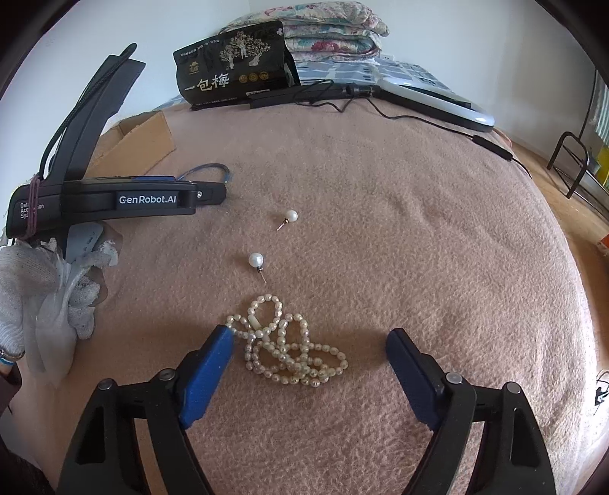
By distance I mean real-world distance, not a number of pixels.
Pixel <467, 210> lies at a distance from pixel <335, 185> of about 115 mm.
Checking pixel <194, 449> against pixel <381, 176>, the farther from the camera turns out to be pixel <381, 176>.
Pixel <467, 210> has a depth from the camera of 160 mm.
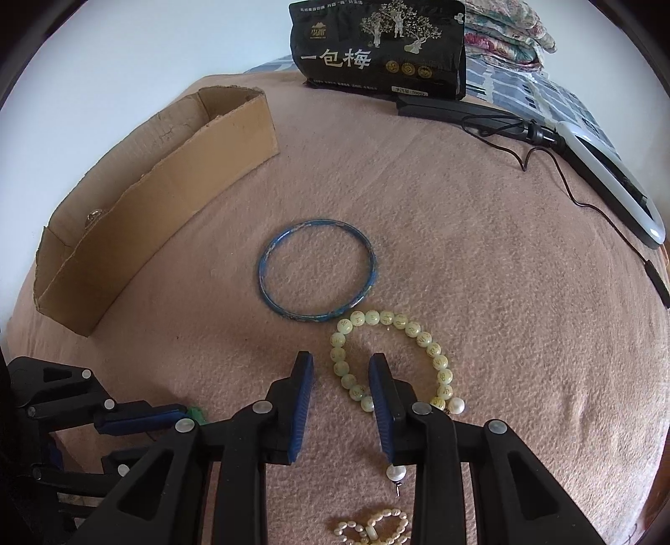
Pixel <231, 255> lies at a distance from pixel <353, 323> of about 93 mm.
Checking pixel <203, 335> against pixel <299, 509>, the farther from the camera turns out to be pixel <203, 335>.
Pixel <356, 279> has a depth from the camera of 144 mm.
